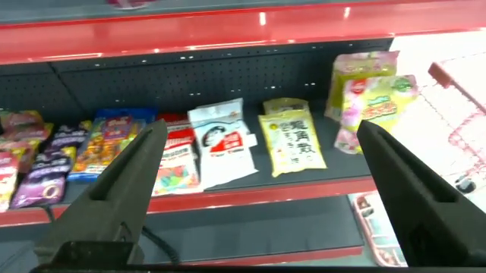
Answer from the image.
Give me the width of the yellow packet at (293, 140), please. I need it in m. around 0.134 m
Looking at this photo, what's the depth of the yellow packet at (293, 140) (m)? around 0.651 m
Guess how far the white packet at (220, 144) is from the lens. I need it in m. around 0.629 m
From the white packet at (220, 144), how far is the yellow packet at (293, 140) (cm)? around 18.8 cm
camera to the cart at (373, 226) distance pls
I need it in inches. around 37.7 in
